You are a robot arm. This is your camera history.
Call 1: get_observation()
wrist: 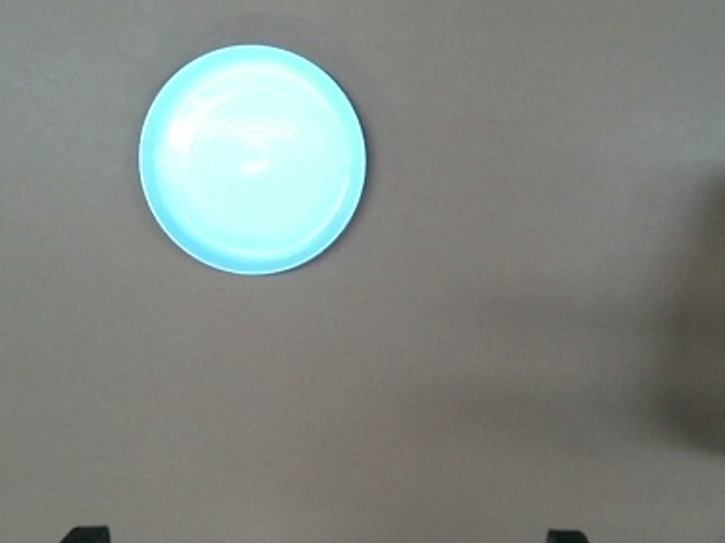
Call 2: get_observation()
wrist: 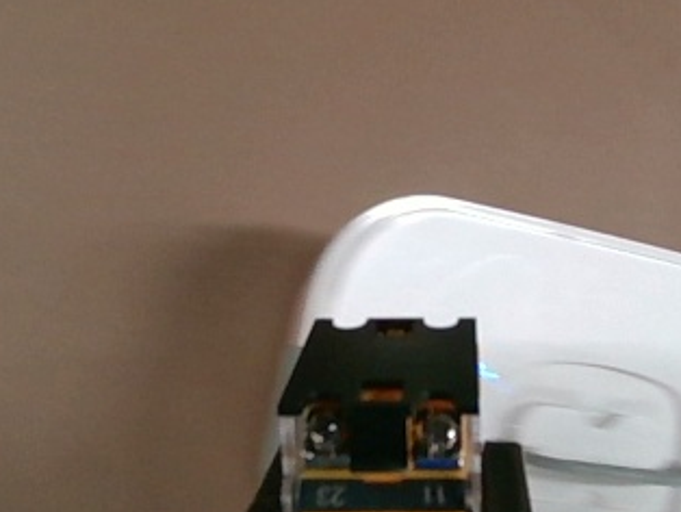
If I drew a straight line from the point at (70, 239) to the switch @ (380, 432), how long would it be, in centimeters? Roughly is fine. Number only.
43
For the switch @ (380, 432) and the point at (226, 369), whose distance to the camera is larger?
point at (226, 369)
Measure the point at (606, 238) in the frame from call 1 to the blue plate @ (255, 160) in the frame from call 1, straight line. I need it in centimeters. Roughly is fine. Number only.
30
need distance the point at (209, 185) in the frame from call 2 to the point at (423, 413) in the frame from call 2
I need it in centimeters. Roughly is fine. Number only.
43
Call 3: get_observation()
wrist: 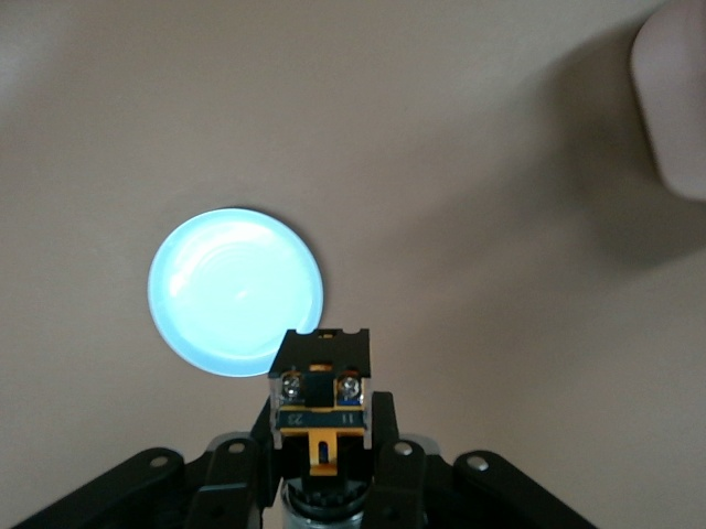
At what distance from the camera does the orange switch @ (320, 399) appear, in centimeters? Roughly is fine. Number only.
11
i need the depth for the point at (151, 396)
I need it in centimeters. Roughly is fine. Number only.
49
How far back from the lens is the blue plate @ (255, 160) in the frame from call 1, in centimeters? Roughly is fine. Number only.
61
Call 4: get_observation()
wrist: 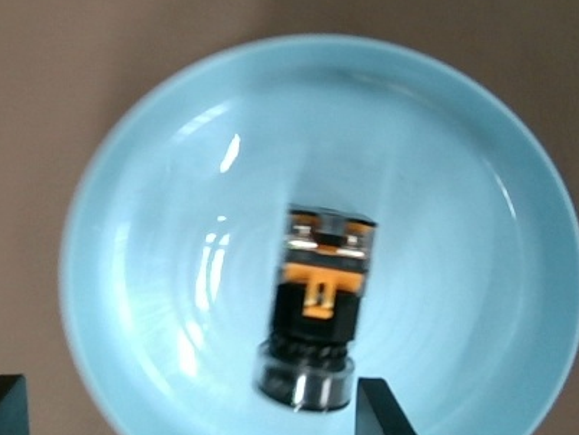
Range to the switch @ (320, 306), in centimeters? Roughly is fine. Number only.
19
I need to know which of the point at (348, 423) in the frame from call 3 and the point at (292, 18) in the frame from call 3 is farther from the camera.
point at (292, 18) in the frame from call 3
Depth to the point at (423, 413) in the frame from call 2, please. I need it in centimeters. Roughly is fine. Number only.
12
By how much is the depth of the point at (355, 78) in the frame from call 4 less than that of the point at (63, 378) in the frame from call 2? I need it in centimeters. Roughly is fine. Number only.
32
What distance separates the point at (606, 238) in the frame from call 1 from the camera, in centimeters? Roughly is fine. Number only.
62
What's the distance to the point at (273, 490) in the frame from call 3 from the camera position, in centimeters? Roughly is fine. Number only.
13
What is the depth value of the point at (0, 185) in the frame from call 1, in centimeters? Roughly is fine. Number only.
62
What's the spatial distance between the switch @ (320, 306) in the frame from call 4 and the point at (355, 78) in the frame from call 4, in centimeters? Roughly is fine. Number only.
8
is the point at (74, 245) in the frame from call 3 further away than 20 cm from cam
Yep.
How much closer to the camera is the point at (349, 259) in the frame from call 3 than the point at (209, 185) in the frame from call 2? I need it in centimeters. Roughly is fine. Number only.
7
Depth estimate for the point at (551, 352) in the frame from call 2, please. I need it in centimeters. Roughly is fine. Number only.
43
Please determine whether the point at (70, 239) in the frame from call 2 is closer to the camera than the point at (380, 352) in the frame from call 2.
Nope.
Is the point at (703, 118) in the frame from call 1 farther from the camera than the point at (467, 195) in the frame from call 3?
Yep.
